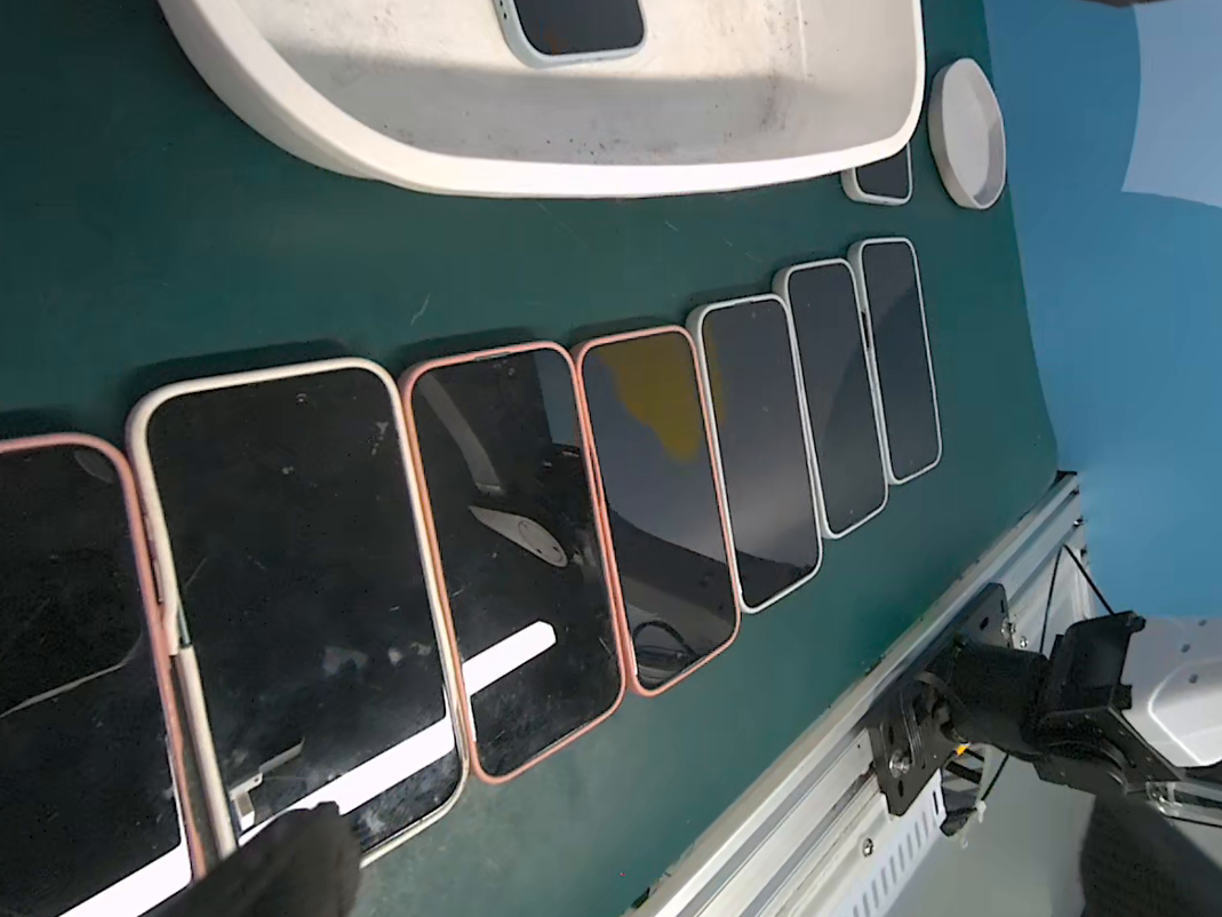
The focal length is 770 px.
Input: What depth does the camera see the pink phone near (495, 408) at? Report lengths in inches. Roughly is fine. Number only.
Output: 11
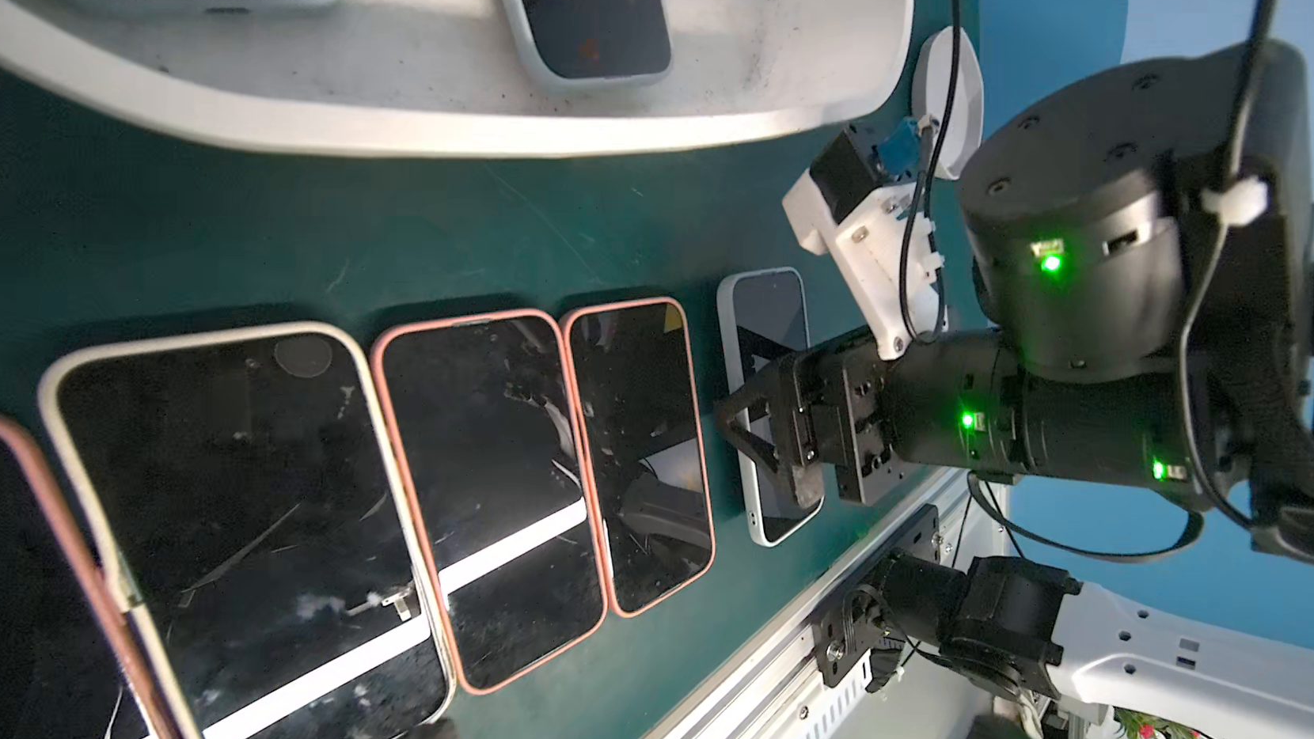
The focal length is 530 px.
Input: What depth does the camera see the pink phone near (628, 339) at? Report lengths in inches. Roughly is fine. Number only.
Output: 10
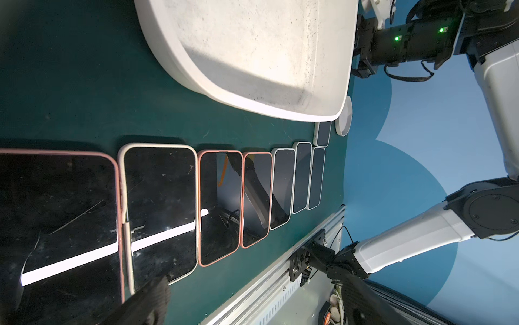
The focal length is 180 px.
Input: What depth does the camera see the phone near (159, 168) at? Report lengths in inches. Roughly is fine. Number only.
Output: 7
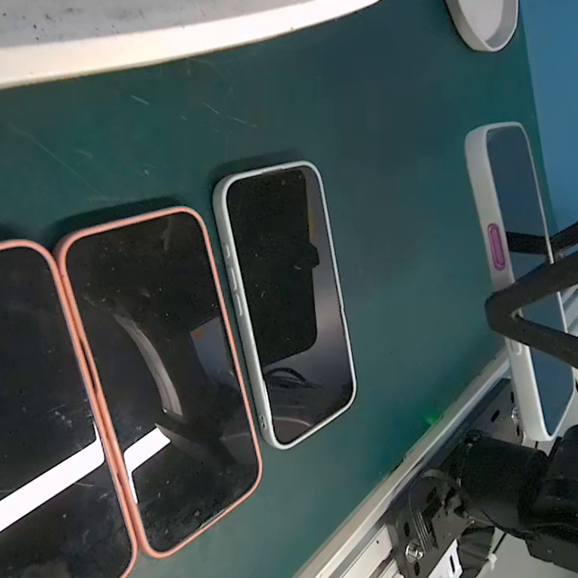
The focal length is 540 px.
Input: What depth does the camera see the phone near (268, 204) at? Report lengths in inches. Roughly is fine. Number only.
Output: 12
